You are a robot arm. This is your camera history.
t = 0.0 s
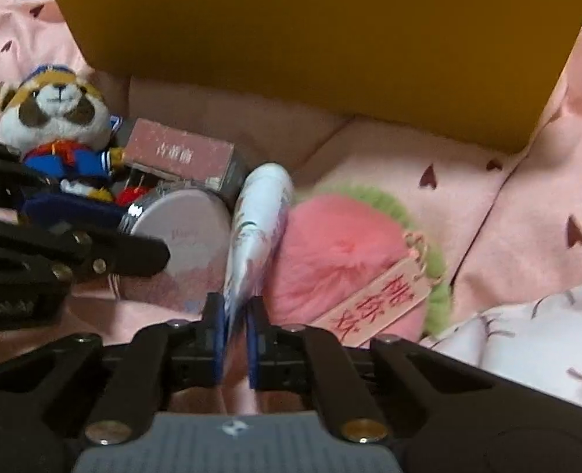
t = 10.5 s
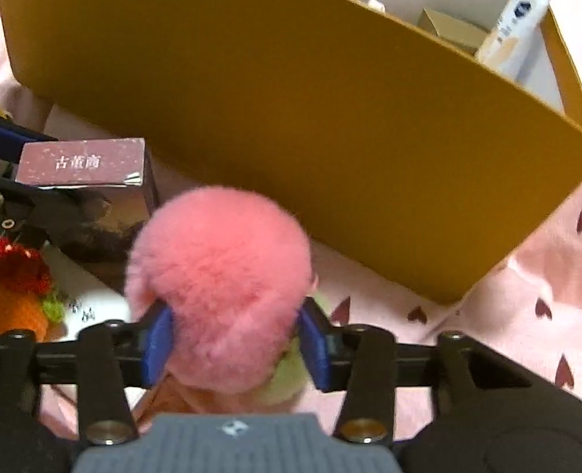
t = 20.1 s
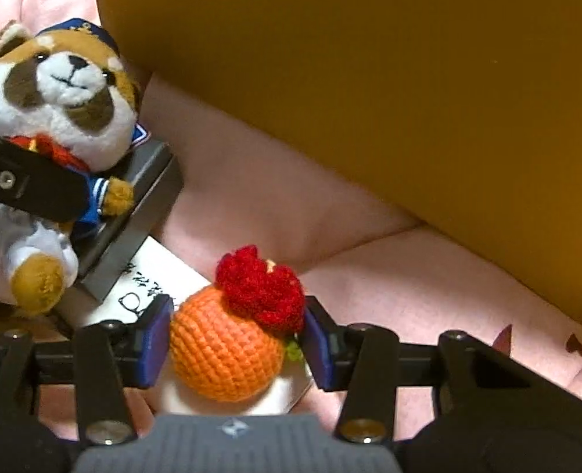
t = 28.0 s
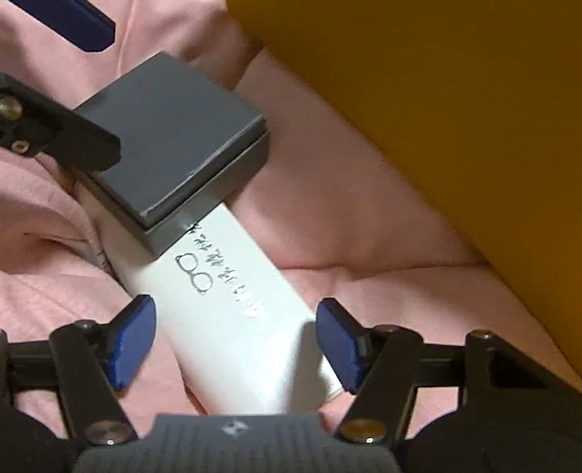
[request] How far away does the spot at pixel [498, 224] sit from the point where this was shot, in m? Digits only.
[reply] 0.160
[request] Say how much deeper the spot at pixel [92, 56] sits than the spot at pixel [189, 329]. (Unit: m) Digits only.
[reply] 0.031
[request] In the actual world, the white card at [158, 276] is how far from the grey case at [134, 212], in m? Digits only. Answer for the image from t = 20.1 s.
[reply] 0.028
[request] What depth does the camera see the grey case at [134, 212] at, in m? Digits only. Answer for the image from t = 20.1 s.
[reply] 0.159
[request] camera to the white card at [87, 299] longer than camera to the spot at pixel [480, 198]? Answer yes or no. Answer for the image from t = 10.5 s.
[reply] Yes.
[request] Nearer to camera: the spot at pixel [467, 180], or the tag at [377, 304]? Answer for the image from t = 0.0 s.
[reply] tag at [377, 304]
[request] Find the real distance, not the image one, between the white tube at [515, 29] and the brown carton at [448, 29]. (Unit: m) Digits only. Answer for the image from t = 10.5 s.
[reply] 0.060
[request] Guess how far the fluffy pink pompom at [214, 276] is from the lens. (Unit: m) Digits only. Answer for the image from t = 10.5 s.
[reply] 0.125
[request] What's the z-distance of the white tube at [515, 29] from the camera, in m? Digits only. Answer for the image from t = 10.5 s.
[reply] 0.212
